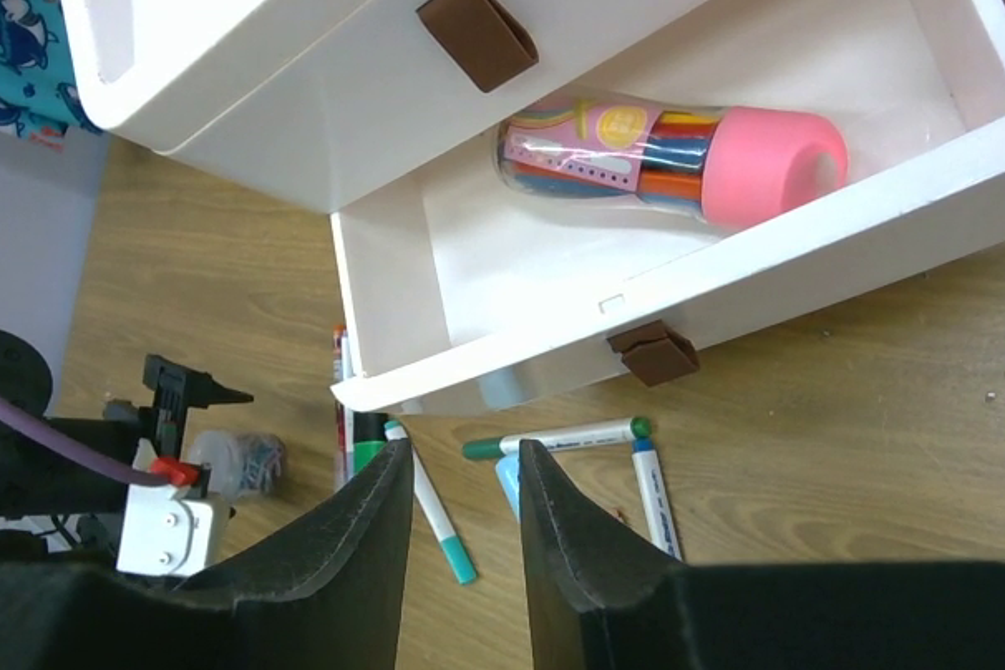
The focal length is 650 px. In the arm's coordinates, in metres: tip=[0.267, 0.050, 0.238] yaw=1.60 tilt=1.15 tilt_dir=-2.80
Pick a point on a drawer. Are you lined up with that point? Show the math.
Drawer: pixel (488, 294)
Going straight down, the gripper lands at: (732, 470)
Gap right in the picture ≈ -0.087 m
Gap up in the picture ≈ 0.088 m
Picture right, in the arm's axes = (cos(yaw), sin(yaw)) = (cos(1.60), sin(1.60)) = (-0.029, 1.000)
Picture up, in the arm's axes = (-sin(yaw), cos(yaw)) = (-1.000, -0.029)
Move = gap right · picture right + gap up · picture up = -0.087 · (-0.029, 1.000) + 0.088 · (-1.000, -0.029) = (-0.085, -0.090) m
Goal = tip + move = (0.267, 0.050) + (-0.085, -0.090) = (0.182, -0.040) m
Distance to move = √((-0.085)² + (-0.090)²) = 0.124 m
Lined up (within 0.02 m)? 0.124 ≥ 0.02, so no
